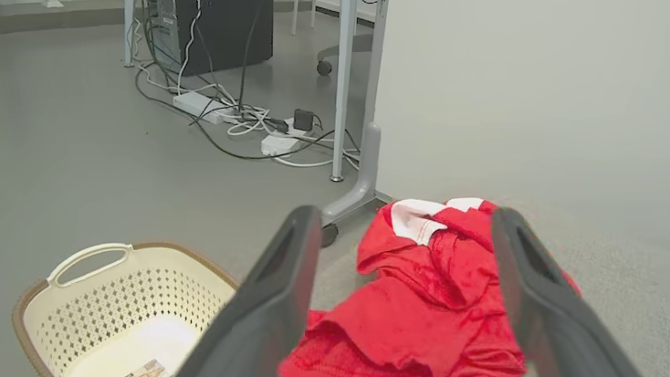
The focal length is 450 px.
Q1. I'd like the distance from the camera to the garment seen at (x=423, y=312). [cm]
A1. Approximately 31.3 centimeters.

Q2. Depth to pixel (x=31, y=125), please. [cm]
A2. Approximately 160.7 centimeters.

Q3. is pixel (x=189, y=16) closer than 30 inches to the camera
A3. No.

